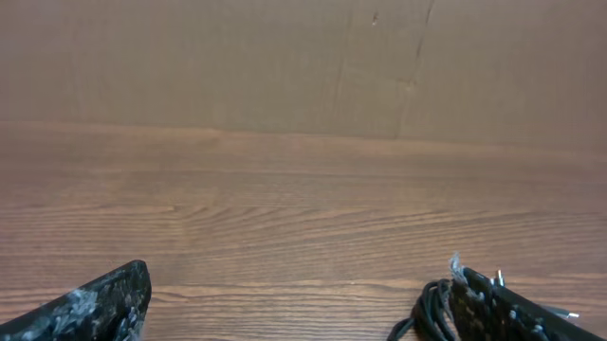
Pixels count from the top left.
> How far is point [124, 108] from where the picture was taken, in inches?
approx. 22.3 inches
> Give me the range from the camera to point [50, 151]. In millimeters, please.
approx. 468 millimeters
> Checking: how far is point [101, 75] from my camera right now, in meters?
approx. 0.533 meters
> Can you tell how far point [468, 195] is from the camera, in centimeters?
approx. 48.6 centimeters
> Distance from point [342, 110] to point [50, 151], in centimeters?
approx. 50.1 centimeters
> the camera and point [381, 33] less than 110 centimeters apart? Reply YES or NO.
YES
